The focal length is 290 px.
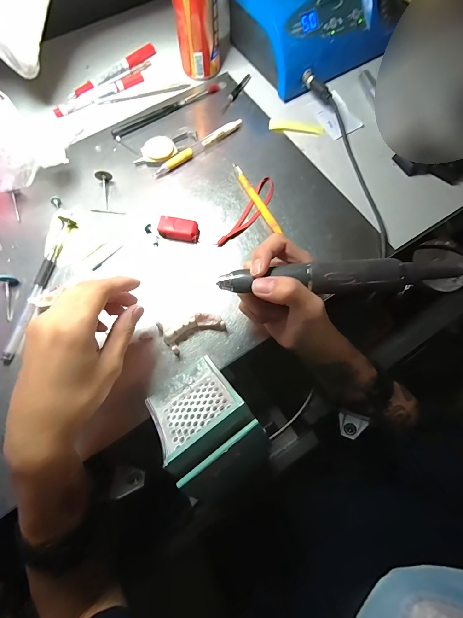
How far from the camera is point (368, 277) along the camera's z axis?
0.737 ft

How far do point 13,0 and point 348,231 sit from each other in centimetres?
42.8

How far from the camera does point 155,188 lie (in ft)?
1.181

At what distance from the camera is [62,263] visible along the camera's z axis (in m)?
0.323

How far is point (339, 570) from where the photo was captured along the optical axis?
0.338 meters

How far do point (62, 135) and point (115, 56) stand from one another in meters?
0.180

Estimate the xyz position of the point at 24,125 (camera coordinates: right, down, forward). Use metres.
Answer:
(-0.278, -0.247, 0.387)

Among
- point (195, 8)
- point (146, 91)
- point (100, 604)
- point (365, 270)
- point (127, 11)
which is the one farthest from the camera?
point (127, 11)

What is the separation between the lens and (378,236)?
0.341 metres

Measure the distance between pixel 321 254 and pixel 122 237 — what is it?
0.762ft

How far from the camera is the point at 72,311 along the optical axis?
0.641 ft

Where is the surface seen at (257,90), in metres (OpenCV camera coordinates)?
(0.038, -0.320, 0.422)

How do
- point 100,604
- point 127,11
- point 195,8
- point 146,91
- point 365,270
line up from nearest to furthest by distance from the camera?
1. point 365,270
2. point 100,604
3. point 195,8
4. point 146,91
5. point 127,11

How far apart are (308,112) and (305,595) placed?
60.5 centimetres

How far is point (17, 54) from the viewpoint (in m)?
0.321

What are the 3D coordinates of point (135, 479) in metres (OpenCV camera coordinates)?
(-0.087, 0.153, 0.259)

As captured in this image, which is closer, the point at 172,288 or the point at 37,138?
the point at 172,288

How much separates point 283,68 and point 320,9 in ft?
0.275

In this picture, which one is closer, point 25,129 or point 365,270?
point 365,270

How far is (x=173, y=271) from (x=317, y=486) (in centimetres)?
33.8

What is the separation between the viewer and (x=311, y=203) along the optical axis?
1.165 ft

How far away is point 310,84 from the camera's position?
397 millimetres

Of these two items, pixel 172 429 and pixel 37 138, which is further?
pixel 37 138
